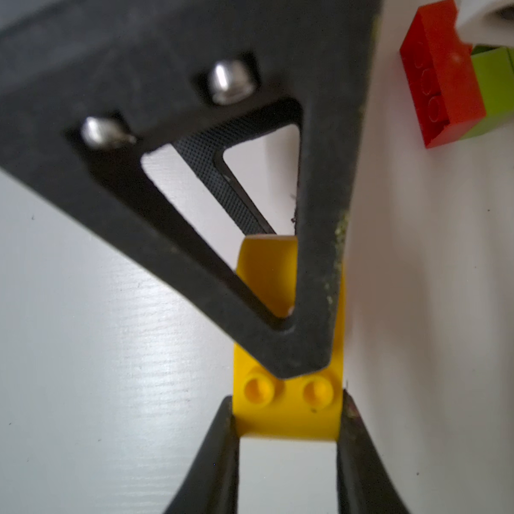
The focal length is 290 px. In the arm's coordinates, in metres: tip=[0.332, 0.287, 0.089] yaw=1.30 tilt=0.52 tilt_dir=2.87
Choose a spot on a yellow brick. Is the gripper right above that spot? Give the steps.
Yellow brick: pixel (287, 418)
Spot straight below the gripper: (284, 418)
Gap right in the picture ≈ 0.001 m
Gap up in the picture ≈ 0.005 m
Picture right, in the arm's axes = (cos(yaw), sin(yaw)) = (cos(1.30), sin(1.30)) = (0.267, 0.964)
Picture up, in the arm's axes = (-sin(yaw), cos(yaw)) = (-0.964, 0.267)
Move = gap right × picture right + gap up × picture up = 0.001 × (0.267, 0.964) + 0.005 × (-0.964, 0.267) = (-0.005, 0.002) m
New position = tip + move = (0.332, 0.287) + (-0.005, 0.002) = (0.327, 0.289) m
Length of the move = √((-0.005)² + 0.002²) = 0.005 m
Lined up (within 0.02 m)? 0.005 < 0.02, so yes
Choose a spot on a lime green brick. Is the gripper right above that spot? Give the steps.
Lime green brick: pixel (498, 89)
Spot straight below the gripper: (284, 418)
Gap right in the picture ≈ 0.114 m
Gap up in the picture ≈ 0.136 m
Picture right, in the arm's axes = (cos(yaw), sin(yaw)) = (cos(1.30), sin(1.30)) = (0.267, 0.964)
Picture up, in the arm's axes = (-sin(yaw), cos(yaw)) = (-0.964, 0.267)
Move = gap right × picture right + gap up × picture up = 0.114 × (0.267, 0.964) + 0.136 × (-0.964, 0.267) = (-0.101, 0.146) m
New position = tip + move = (0.332, 0.287) + (-0.101, 0.146) = (0.231, 0.433) m
Length of the move = √((-0.101)² + 0.146²) = 0.178 m
Lined up (within 0.02 m)? 0.178 ≥ 0.02, so no
